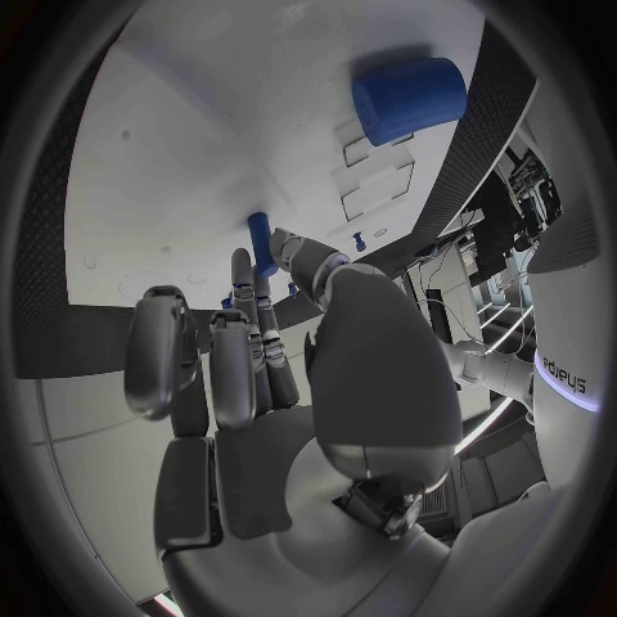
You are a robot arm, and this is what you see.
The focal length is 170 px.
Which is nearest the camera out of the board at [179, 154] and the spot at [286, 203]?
the board at [179, 154]
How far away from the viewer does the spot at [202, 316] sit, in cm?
approx. 33 cm
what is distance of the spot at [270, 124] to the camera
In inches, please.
approx. 3 in
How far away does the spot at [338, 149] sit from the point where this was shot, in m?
approx. 0.11 m
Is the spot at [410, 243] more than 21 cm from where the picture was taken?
yes
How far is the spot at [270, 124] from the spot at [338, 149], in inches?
approx. 2 in
